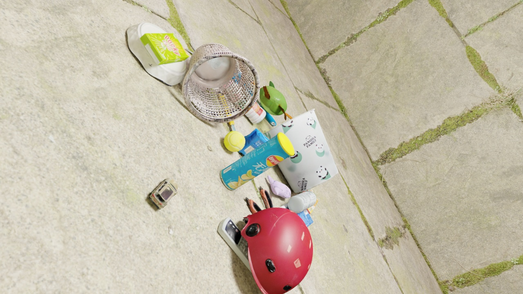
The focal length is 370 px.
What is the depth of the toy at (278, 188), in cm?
128.1
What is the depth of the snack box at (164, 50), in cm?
105.3
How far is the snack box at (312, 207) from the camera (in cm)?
144.3
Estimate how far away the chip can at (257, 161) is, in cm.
103.1
